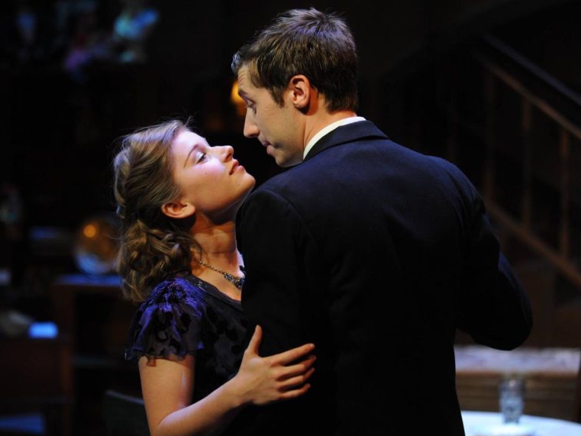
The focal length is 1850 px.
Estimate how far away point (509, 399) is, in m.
5.301
